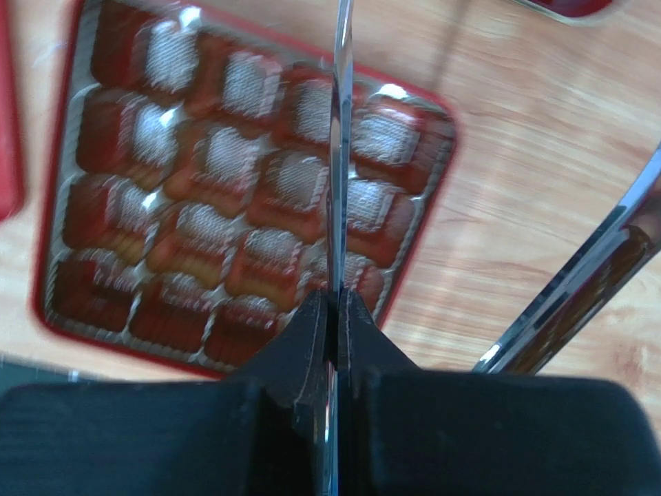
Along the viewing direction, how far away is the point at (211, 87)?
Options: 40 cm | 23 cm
23 cm

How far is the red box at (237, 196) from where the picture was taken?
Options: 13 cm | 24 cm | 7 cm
24 cm

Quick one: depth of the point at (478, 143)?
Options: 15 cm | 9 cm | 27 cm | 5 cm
27 cm

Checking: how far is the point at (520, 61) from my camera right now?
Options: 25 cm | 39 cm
25 cm

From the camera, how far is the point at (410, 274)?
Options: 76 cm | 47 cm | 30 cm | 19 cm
30 cm

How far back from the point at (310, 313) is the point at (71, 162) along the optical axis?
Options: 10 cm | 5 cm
10 cm

